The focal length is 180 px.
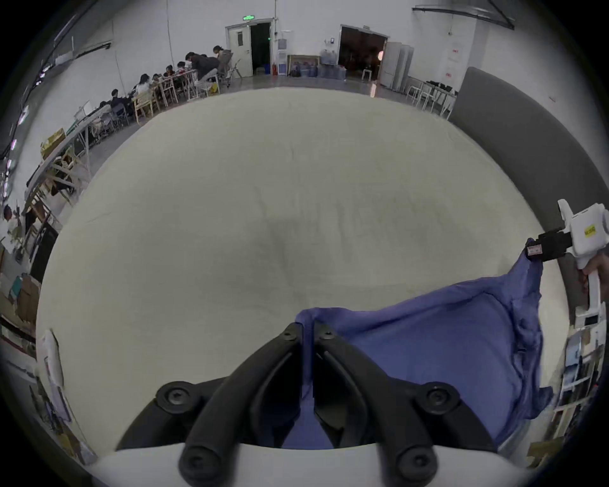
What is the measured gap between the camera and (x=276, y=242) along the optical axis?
233 mm

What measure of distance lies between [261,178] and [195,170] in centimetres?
15.7

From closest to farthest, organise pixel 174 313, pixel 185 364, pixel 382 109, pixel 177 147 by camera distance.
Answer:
1. pixel 185 364
2. pixel 174 313
3. pixel 177 147
4. pixel 382 109

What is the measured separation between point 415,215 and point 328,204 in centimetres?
15.7

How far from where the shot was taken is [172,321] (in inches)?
6.81

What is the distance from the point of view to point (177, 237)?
0.231m

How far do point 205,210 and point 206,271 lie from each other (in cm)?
10.4

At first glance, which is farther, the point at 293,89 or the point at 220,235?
the point at 293,89

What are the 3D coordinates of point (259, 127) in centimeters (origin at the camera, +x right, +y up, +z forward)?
(-12.2, 31.5, 41.3)

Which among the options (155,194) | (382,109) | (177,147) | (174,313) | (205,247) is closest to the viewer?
(174,313)

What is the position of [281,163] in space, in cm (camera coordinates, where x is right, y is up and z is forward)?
(-4.5, 15.2, 31.9)

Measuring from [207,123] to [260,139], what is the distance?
27.5 cm

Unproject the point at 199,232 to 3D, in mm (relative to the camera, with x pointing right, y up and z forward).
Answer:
(-155, 17, 237)

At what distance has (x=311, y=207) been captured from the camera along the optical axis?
10.32 inches

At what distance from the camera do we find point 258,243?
0.761 feet

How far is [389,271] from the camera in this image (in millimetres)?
220

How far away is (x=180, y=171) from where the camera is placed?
311mm

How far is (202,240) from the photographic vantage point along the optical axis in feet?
0.758

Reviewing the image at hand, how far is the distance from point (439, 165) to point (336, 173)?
0.334 metres

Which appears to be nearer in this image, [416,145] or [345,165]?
[345,165]

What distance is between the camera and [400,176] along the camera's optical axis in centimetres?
32.4

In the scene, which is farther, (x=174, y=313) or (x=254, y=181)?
(x=254, y=181)

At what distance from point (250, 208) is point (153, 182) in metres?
0.270
